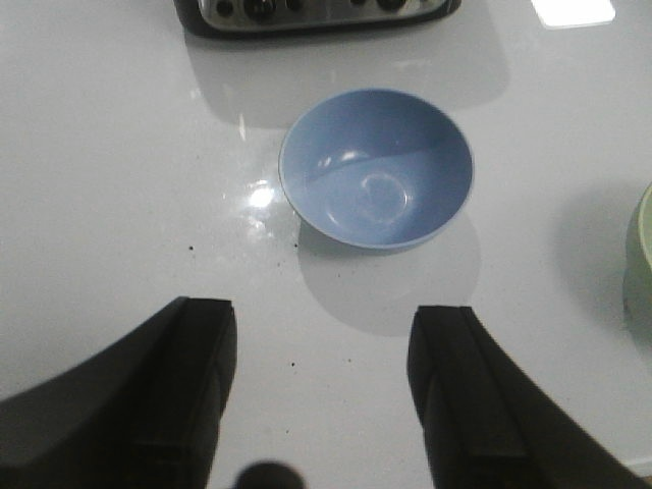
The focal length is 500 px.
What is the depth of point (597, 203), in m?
0.392
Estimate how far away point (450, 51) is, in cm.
46.9
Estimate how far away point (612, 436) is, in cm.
31.7
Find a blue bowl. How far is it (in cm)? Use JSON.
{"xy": [377, 165], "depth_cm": 39.7}
